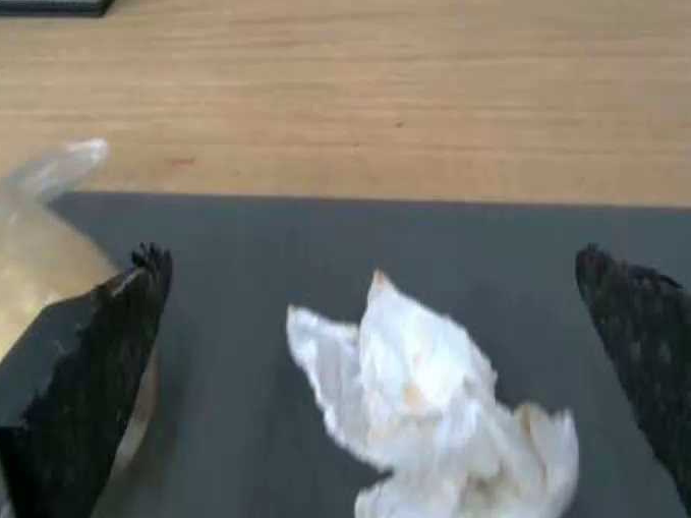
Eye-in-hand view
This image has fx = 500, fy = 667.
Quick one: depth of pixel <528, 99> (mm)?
about 311 mm
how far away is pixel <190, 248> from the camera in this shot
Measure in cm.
about 21.6 cm
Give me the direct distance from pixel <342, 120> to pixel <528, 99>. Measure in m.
about 0.119 m
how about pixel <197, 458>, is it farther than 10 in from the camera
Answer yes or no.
no
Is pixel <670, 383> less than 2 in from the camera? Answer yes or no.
no
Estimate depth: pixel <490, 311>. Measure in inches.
about 7.5 in
